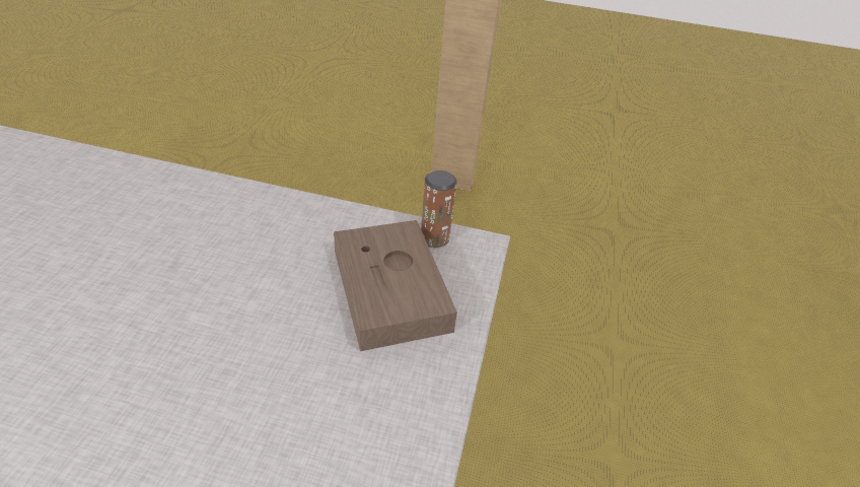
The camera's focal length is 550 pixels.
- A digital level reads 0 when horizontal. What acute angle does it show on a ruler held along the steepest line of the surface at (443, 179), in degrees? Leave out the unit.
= 0
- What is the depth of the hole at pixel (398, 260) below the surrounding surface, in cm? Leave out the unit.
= 0.9
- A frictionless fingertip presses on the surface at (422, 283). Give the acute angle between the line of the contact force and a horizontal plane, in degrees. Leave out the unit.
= 90
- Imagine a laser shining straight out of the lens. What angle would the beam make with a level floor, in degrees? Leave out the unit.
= 42
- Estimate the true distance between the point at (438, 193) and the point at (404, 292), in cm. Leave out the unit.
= 17.6
